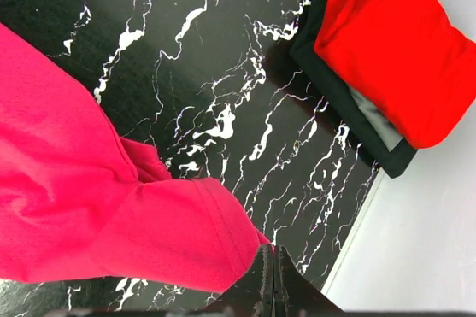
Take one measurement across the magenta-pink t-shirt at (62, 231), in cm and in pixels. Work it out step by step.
Actual span ≈ 14.8 cm
Edge pixels: (26, 282), (129, 140)
Apparent span = √((129 − 26)² + (282 − 140)²) = 175 px
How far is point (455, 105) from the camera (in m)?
0.448
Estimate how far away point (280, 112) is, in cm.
42.6
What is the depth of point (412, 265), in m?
0.482
